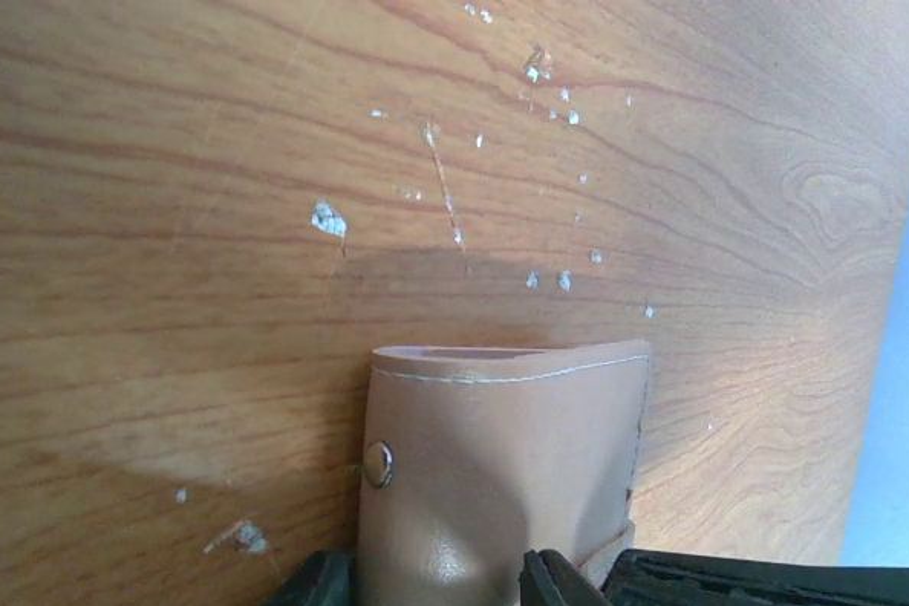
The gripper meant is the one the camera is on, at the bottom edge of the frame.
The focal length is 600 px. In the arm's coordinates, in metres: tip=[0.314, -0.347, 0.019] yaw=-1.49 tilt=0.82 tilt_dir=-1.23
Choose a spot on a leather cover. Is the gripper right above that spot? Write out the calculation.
Leather cover: at (514, 443)
Going straight down, the gripper lands at: (431, 588)
Error right in the picture ~ 0.010 m
Error up in the picture ~ 0.024 m
Picture right, in the arm's axes = (cos(yaw), sin(yaw)) = (cos(-1.49), sin(-1.49)) = (0.081, -0.997)
Picture up, in the arm's axes = (-sin(yaw), cos(yaw)) = (0.997, 0.081)
Move = error right * picture right + error up * picture up = 0.010 * (0.081, -0.997) + 0.024 * (0.997, 0.081) = (0.025, -0.008) m
Target = tip + move = (0.314, -0.347) + (0.025, -0.008) = (0.339, -0.355) m
Length of the move = sqrt(0.025**2 + (-0.008)**2) = 0.026 m
Lined up (within 0.02 m)? 0.026 >= 0.02, so no
